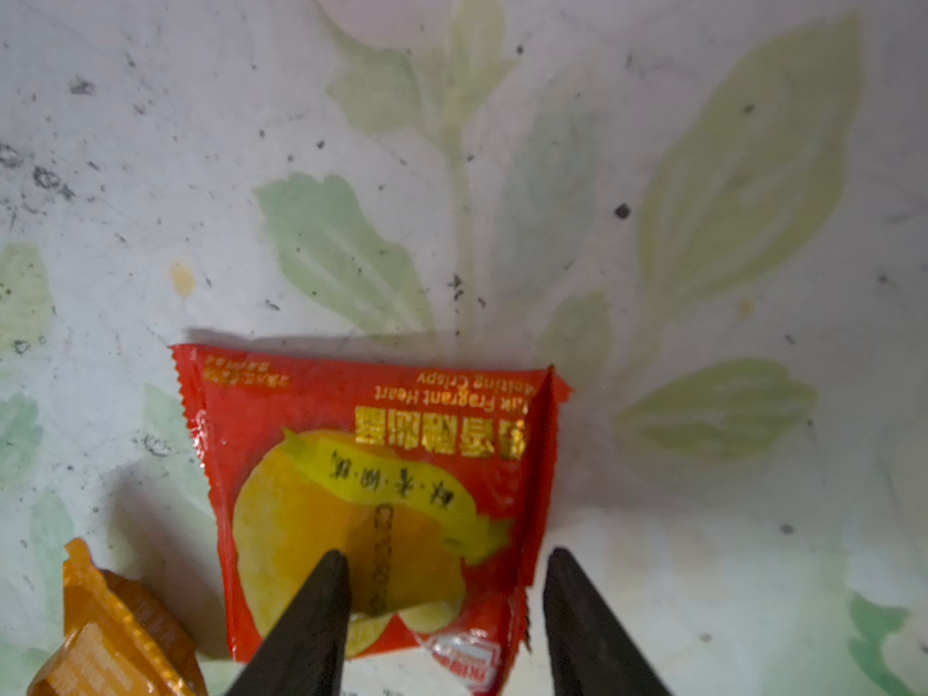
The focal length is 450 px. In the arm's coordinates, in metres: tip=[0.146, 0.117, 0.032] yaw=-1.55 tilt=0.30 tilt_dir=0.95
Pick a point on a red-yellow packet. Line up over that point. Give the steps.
Red-yellow packet: at (393, 464)
Going straight down, the gripper lands at: (441, 571)
Gap right in the image ~ -0.012 m
Gap up in the image ~ 0.019 m
Image right, in the arm's axes = (cos(yaw), sin(yaw)) = (cos(-1.55), sin(-1.55)) = (0.021, -1.000)
Image up, in the arm's axes = (-sin(yaw), cos(yaw)) = (1.000, 0.021)
Move = gap right * image right + gap up * image up = -0.012 * (0.021, -1.000) + 0.019 * (1.000, 0.021) = (0.019, 0.012) m
Goal = tip + move = (0.146, 0.117) + (0.019, 0.012) = (0.165, 0.129) m
Length of the move = sqrt(0.019**2 + 0.012**2) = 0.022 m
Lined up before the move (within 0.02 m)? 0.022 >= 0.02, so no
